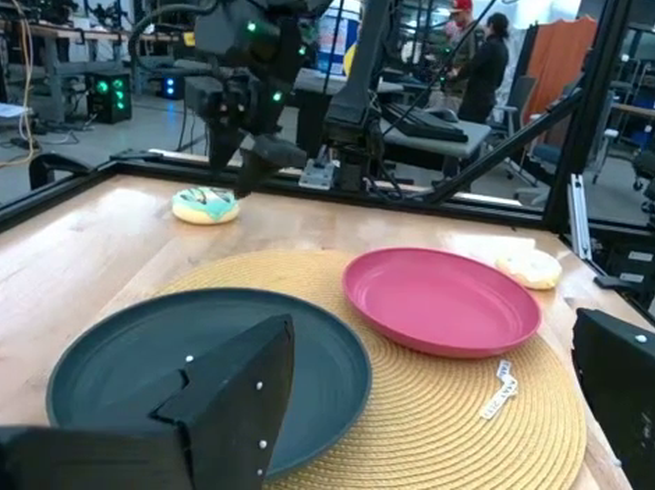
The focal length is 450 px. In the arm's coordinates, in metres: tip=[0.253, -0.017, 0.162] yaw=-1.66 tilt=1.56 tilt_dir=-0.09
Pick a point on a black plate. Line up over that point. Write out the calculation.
Black plate: pixel (141, 343)
Spot straight below the gripper: below the picture
Error right in the picture: about -0.167 m
Error up in the picture: about 0.182 m
Picture right, in the arm's axes = (cos(yaw), sin(yaw)) = (cos(-1.66), sin(-1.66)) = (-0.089, -0.996)
Picture up, in the arm's axes = (-sin(yaw), cos(yaw)) = (0.996, -0.089)
Move = error right * picture right + error up * picture up = -0.167 * (-0.089, -0.996) + 0.182 * (0.996, -0.089) = (0.196, 0.150) m
Target = tip + move = (0.253, -0.017) + (0.196, 0.150) = (0.449, 0.133) m
Length of the move = sqrt(0.196^2 + 0.150^2) = 0.247 m
Lined up before the move (within 0.02 m)? 0.247 >= 0.02, so no
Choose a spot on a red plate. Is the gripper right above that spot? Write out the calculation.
Red plate: pixel (438, 301)
Spot straight below the gripper: below the picture
Error right in the picture: about 0.069 m
Error up in the picture: about 0.329 m
Picture right, in the arm's axes = (cos(yaw), sin(yaw)) = (cos(-1.66), sin(-1.66)) = (-0.089, -0.996)
Picture up, in the arm's axes = (-sin(yaw), cos(yaw)) = (0.996, -0.089)
Move = error right * picture right + error up * picture up = 0.069 * (-0.089, -0.996) + 0.329 * (0.996, -0.089) = (0.322, -0.098) m
Target = tip + move = (0.253, -0.017) + (0.322, -0.098) = (0.575, -0.115) m
Length of the move = sqrt(0.322^2 + (-0.098)^2) = 0.337 m
Lined up (within 0.02 m)? 0.337 >= 0.02, so no
